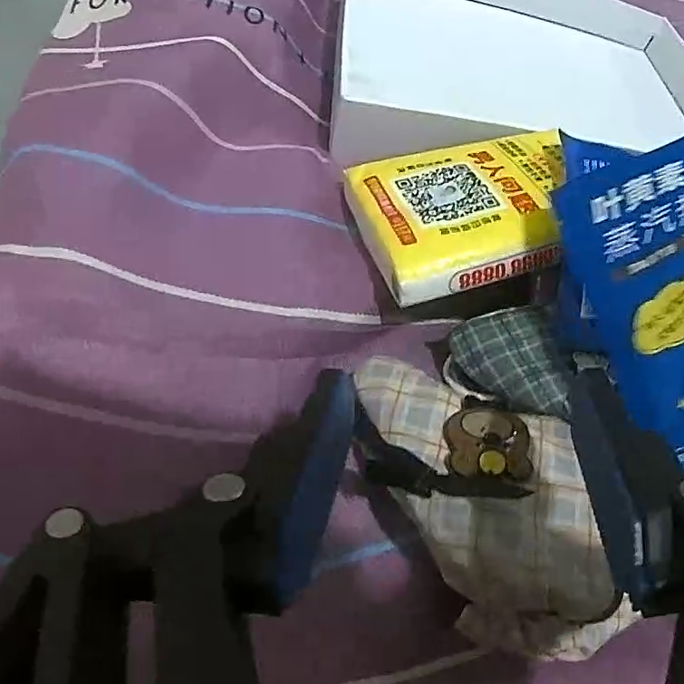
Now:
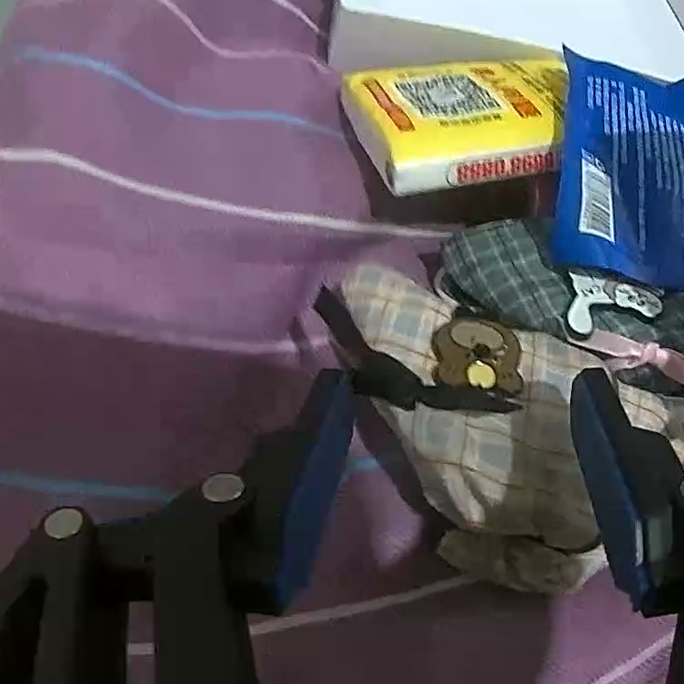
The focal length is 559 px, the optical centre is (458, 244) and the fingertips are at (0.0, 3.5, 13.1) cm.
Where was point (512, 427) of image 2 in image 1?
[523, 512]
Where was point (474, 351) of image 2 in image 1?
[484, 439]
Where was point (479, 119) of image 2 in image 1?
[479, 221]
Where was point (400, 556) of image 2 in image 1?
[420, 633]
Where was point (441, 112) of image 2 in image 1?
[442, 217]
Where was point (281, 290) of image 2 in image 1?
[294, 383]
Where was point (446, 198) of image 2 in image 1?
[451, 303]
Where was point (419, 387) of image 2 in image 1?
[433, 476]
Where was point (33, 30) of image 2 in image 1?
[39, 121]
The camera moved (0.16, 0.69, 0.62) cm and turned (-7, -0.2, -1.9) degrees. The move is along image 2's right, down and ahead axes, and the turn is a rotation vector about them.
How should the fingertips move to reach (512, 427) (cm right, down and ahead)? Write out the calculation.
In image 1: (523, 512)
Lens distortion: too large to triangulate
Depth ≈ 12.5 cm
Right of the camera ≈ 1.3 cm
Down from the camera ≈ 4.3 cm
Offset = (right, down, depth) - fingertips = (1.3, 4.3, 12.5) - (0.0, 3.5, 13.1) = (1.3, 0.8, -0.6) cm
Between the fingers? yes
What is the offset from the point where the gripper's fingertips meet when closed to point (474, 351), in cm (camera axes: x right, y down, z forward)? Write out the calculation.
In image 1: (484, 439)
Lens distortion: too large to triangulate
Depth ≈ 13.7 cm
Right of the camera = (x - centre x) × depth / focal length = (474 - 458) × 13.7 / 559 = 0.4 cm
Down from the camera = (y - centre y) × depth / focal length = (351 - 244) × 13.7 / 559 = 2.6 cm
Offset = (right, down, depth) - fingertips = (0.4, 2.6, 13.7) - (0.0, 3.5, 13.1) = (0.4, -0.9, 0.6) cm
Between the fingers? maybe
